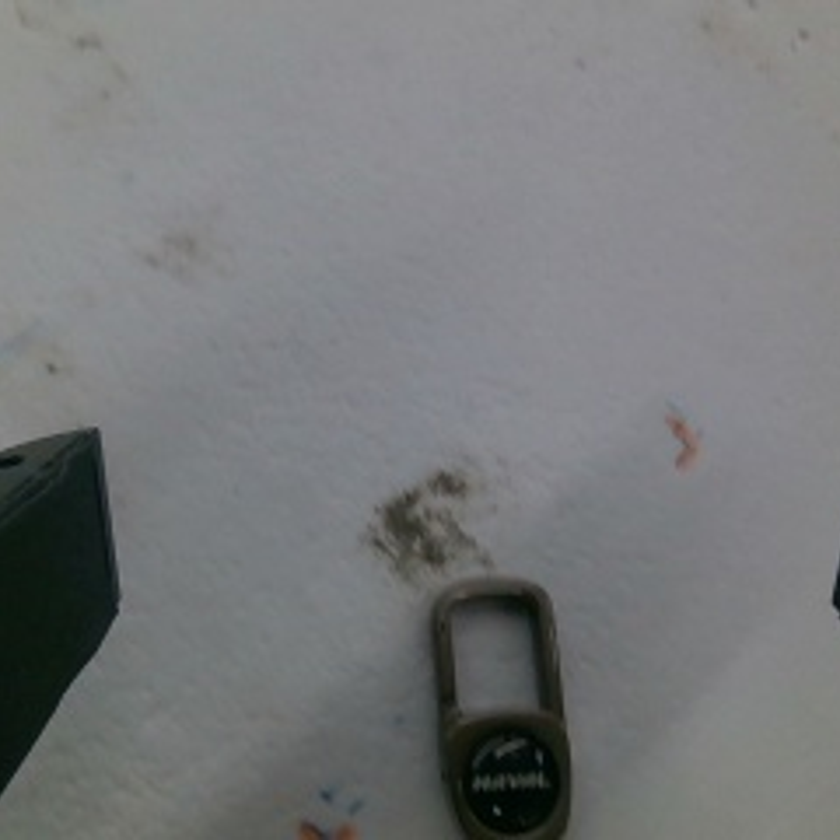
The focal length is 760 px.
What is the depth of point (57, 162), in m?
0.153
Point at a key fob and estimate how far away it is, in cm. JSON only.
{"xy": [505, 747], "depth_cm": 12.2}
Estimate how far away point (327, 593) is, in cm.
13.4
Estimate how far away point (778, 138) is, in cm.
18.1
